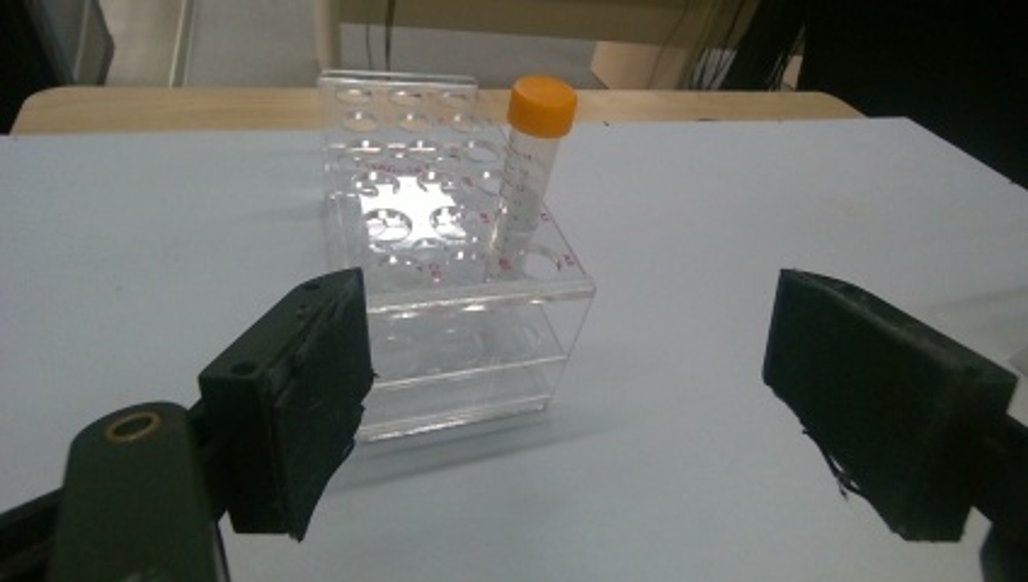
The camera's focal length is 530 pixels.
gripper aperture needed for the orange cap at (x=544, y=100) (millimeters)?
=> Approximately 19 mm.
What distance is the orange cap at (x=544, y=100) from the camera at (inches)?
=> Its depth is about 6.3 in.
